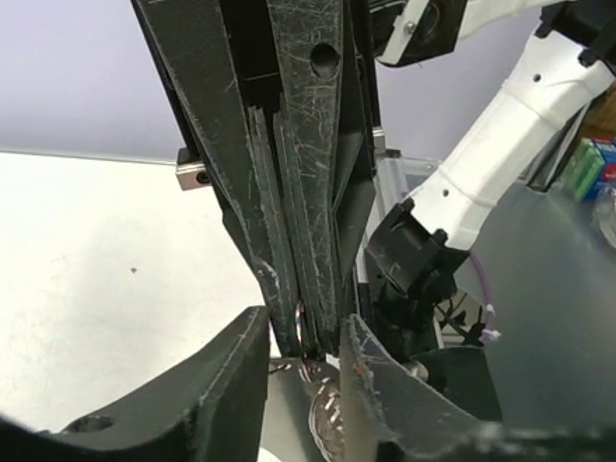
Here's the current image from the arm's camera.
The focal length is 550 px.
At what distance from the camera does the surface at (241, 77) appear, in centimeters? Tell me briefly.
The surface at (241, 77) lies at roughly 13.8cm from the camera.
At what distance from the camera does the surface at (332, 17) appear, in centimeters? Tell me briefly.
The surface at (332, 17) lies at roughly 13.0cm from the camera.
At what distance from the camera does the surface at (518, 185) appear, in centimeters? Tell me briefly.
The surface at (518, 185) lies at roughly 82.6cm from the camera.
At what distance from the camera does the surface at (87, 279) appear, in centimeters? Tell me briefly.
The surface at (87, 279) lies at roughly 61.2cm from the camera.
